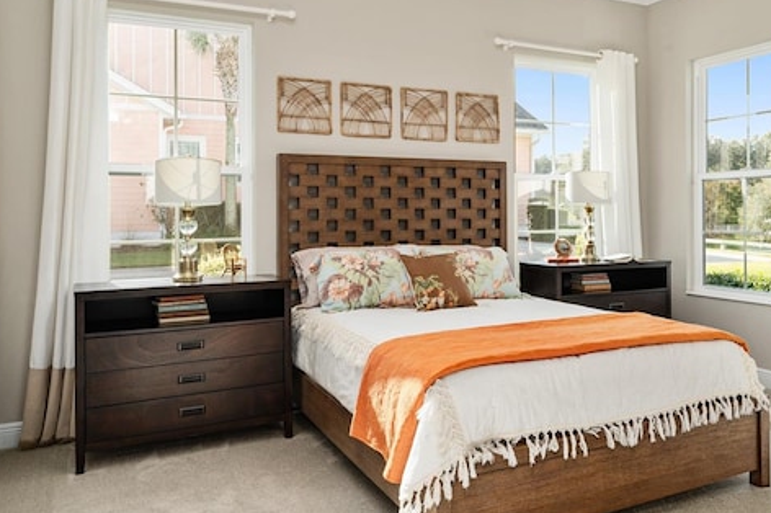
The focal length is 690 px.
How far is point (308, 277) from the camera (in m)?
3.816
